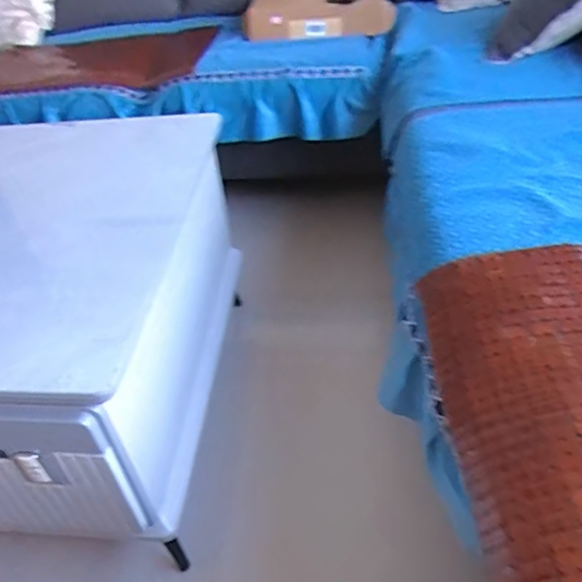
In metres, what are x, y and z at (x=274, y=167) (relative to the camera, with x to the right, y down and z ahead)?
(-0.049, -0.360, 1.633)

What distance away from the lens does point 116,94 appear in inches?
57.39

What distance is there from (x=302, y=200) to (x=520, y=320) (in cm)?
115.4

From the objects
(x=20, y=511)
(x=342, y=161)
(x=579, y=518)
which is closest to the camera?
(x=579, y=518)

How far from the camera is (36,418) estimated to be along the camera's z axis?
2.018ft

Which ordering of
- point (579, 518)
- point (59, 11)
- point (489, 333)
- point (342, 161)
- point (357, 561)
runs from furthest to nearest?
point (59, 11)
point (342, 161)
point (357, 561)
point (489, 333)
point (579, 518)

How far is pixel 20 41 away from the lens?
2.005 m

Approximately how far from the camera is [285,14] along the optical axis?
5.157 ft

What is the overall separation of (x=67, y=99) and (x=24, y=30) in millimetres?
741

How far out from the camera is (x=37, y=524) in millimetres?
797

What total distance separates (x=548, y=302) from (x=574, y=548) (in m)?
0.301

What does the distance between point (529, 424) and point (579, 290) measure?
0.674ft

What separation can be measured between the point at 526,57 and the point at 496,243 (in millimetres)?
696

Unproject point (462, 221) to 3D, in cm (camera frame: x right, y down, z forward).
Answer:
(24.7, -10.0, 83.0)

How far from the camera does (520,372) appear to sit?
625 mm

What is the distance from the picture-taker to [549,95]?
3.703 feet

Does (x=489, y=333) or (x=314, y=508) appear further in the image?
(x=314, y=508)

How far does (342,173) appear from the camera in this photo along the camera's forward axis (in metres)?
1.735

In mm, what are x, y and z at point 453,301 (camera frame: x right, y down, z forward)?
(201, 13, 712)

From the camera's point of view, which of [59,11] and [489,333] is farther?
[59,11]

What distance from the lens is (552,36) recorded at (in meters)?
1.236

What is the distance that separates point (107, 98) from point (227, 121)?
323 mm

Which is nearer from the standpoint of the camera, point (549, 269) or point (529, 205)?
point (549, 269)
